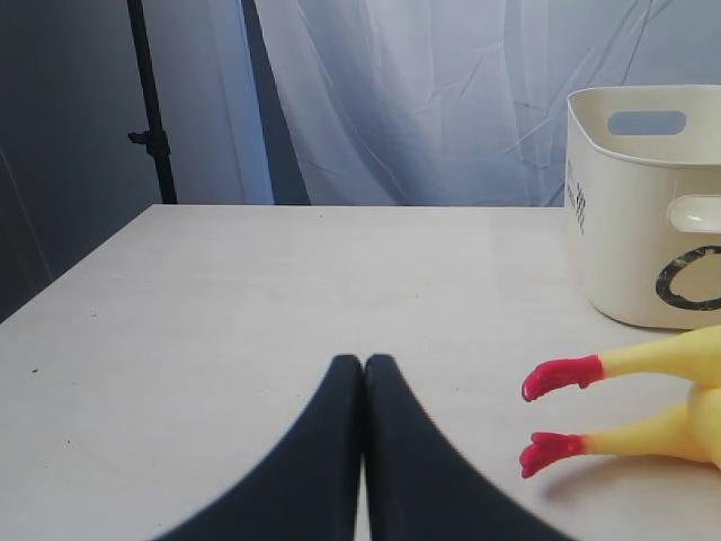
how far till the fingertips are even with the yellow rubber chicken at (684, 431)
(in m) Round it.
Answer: Along where the gripper points, the separation between its tips and the yellow rubber chicken at (684, 431) is 0.16 meters.
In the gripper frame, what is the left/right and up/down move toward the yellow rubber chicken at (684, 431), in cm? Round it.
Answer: The alignment correction needed for the yellow rubber chicken at (684, 431) in the end effector's frame is 18 centimeters to the right and 14 centimeters down.
